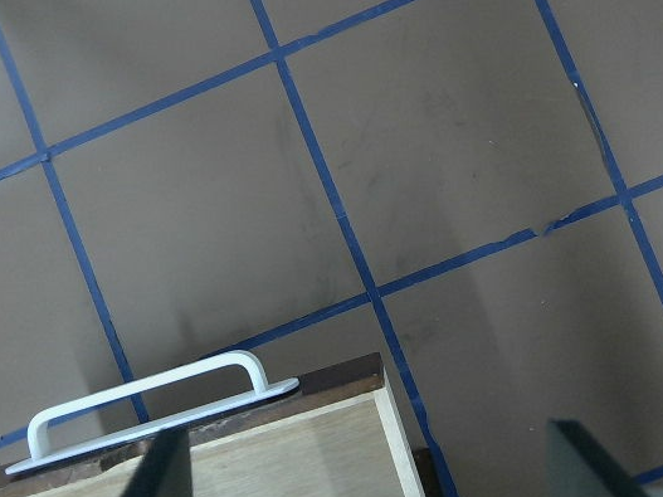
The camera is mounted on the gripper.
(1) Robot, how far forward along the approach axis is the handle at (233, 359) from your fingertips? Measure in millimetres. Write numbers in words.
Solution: Two hundred twenty-two millimetres
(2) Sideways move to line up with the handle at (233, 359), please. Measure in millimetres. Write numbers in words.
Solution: Left: seventy-one millimetres
